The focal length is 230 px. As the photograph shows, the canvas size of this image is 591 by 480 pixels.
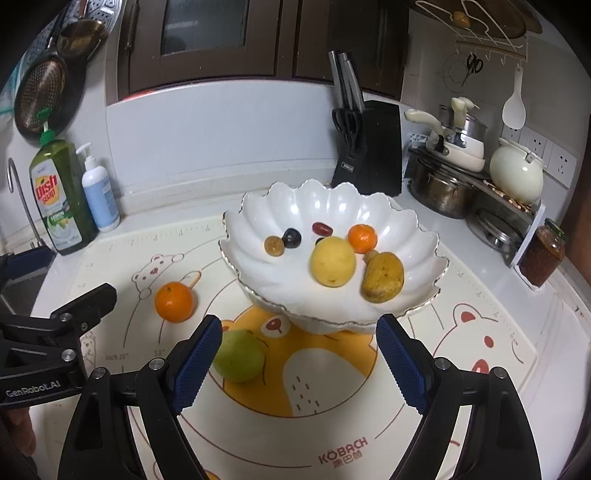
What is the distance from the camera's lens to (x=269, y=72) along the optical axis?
0.397 metres

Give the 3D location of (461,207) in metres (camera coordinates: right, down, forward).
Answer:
(0.419, -0.120, 0.467)

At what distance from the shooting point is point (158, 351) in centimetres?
19.3

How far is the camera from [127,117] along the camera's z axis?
28.6 cm

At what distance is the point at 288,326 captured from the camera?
0.238 m

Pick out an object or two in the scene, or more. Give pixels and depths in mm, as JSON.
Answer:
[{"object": "mat", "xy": [480, 355], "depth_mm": 203}, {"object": "bowl", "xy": [281, 218], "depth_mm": 357}]

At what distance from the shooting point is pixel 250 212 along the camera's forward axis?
318 mm

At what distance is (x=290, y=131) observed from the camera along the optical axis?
0.452 metres

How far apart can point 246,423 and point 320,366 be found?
3.58 inches

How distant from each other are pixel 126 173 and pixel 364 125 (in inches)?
19.51

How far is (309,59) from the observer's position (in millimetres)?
398

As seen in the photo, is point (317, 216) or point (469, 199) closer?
point (317, 216)

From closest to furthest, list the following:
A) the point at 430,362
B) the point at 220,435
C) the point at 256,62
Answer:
the point at 430,362 < the point at 220,435 < the point at 256,62

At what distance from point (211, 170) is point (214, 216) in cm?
11.8

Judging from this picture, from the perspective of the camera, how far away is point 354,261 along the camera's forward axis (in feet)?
0.846

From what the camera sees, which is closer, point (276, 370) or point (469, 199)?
point (276, 370)

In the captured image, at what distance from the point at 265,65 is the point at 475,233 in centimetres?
65.0

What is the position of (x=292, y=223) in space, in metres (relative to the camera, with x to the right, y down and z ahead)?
(-0.010, -0.048, 0.365)
